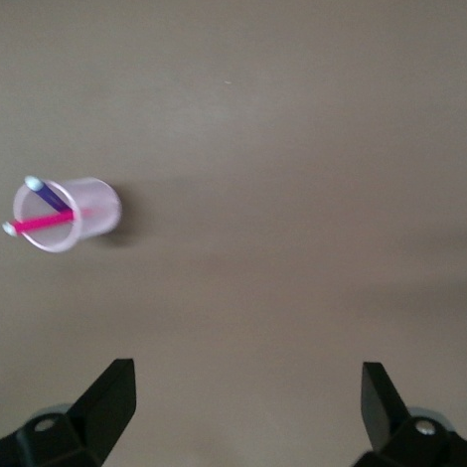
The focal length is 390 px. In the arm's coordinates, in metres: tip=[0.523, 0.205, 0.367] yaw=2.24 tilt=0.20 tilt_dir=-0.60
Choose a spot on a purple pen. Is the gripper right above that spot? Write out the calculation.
Purple pen: at (35, 184)
Where the gripper would land: (317, 227)
Error right in the image ≈ -0.329 m
Error up in the image ≈ 0.066 m
Image right, in the arm's axes = (cos(yaw), sin(yaw)) = (cos(2.24), sin(2.24)) = (-0.620, 0.784)
Image up, in the arm's axes = (-sin(yaw), cos(yaw)) = (-0.784, -0.620)
Move = error right × image right + error up × image up = -0.329 × (-0.620, 0.784) + 0.066 × (-0.784, -0.620) = (0.152, -0.299) m
New position = tip + move = (0.523, 0.205) + (0.152, -0.299) = (0.675, -0.094) m
Distance to move = √(0.152² + (-0.299)²) = 0.335 m
Lined up (within 0.02 m)? 0.335 ≥ 0.02, so no
